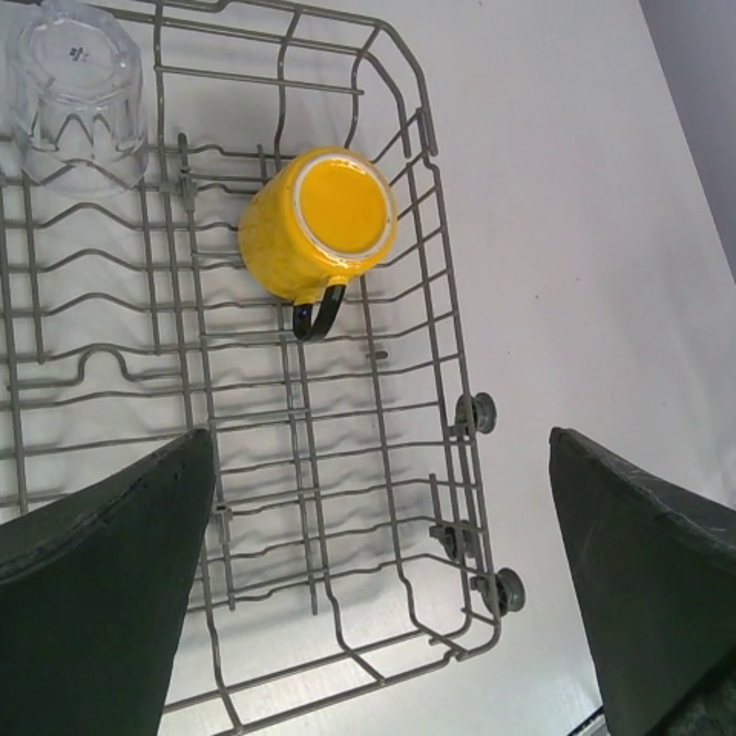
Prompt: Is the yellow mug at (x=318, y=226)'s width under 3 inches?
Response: no

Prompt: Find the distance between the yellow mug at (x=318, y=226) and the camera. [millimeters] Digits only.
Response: 367

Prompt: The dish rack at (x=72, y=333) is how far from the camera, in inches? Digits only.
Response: 15.2

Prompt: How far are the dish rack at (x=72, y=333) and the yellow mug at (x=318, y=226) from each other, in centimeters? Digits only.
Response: 17.6

